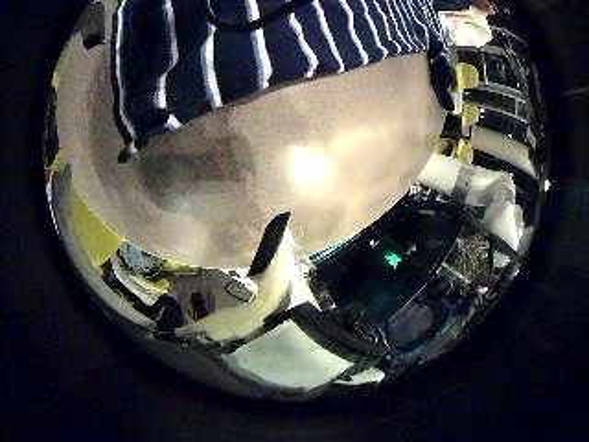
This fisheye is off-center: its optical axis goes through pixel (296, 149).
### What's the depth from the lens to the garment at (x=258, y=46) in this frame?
61 millimeters.

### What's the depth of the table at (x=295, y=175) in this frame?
104 millimeters.

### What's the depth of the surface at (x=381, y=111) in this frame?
122 millimeters.

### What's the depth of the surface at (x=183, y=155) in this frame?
72 millimeters.

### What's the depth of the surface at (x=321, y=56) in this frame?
83 millimeters.

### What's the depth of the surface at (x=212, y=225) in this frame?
89 millimeters.

